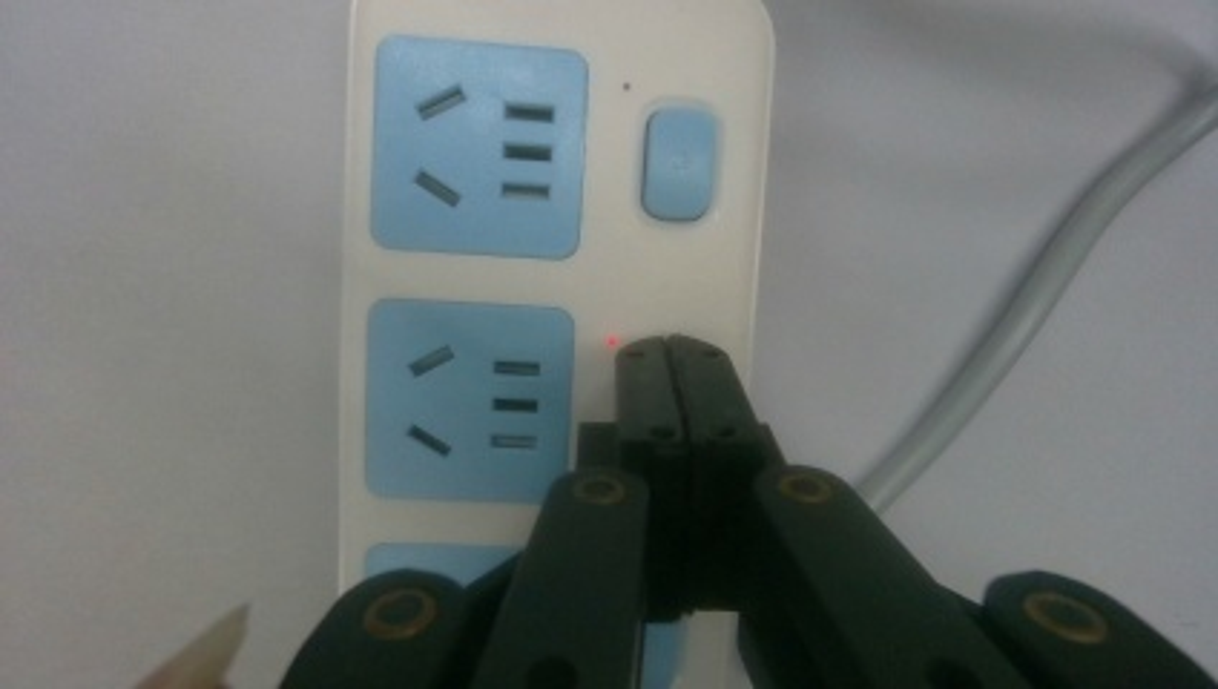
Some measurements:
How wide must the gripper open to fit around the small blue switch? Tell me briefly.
The width of the small blue switch is 0.012 m.
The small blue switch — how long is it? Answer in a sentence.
The length of the small blue switch is about 0.019 m.
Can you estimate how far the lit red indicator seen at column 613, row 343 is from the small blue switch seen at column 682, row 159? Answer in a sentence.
The direct distance between the small blue switch and the lit red indicator works out to 0.033 m.
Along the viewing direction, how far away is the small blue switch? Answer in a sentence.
In this image, the depth of the small blue switch is roughly 0.104 m.
